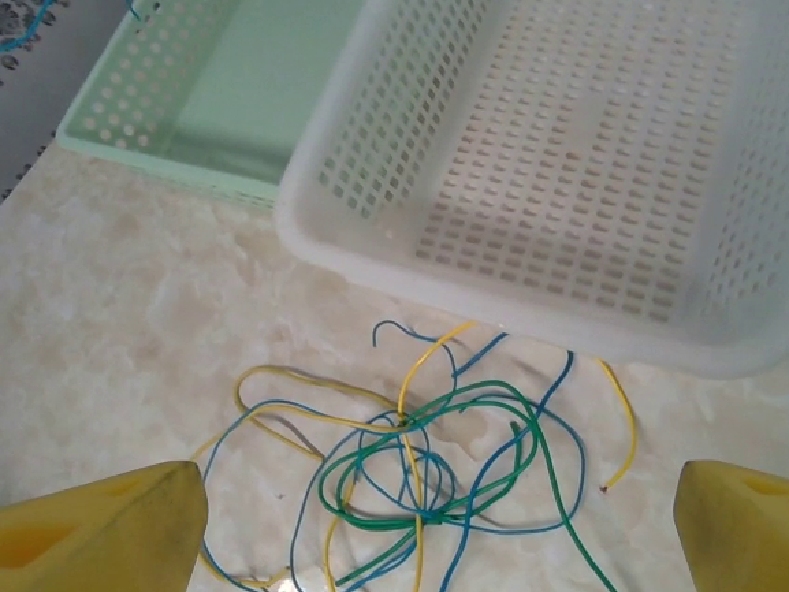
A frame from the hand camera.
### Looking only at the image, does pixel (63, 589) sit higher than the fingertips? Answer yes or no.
No.

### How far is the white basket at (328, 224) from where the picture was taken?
About 31.6 cm.

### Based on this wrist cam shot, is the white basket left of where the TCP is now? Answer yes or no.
Yes.

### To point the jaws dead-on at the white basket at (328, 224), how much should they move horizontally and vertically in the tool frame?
Left 6.4 cm, down 3.3 cm.

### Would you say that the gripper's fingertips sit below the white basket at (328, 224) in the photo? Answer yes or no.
Yes.

